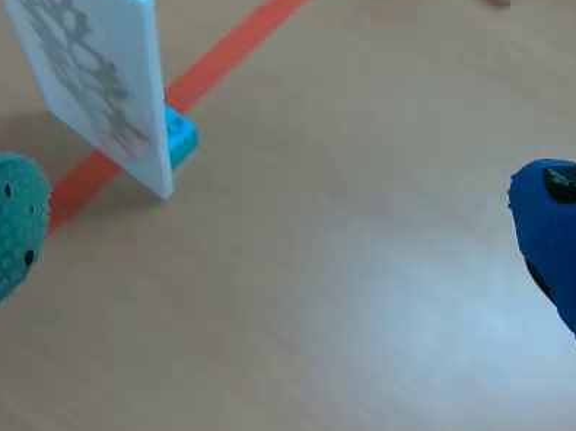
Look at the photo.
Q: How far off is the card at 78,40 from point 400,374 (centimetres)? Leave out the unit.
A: 21.6
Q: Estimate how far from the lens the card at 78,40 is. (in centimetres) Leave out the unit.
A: 23.6
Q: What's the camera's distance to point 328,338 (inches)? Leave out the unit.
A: 11.6
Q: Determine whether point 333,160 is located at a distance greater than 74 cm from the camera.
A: No.
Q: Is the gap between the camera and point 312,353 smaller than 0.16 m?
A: No.
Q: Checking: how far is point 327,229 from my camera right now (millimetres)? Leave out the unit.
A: 317
